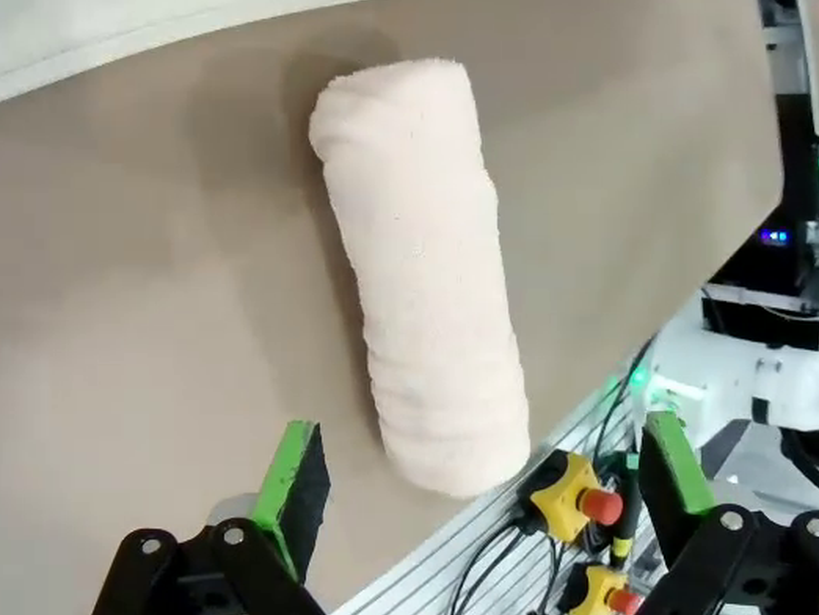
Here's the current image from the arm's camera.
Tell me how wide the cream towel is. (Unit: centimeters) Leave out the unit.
6.6
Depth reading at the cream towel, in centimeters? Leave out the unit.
24.0
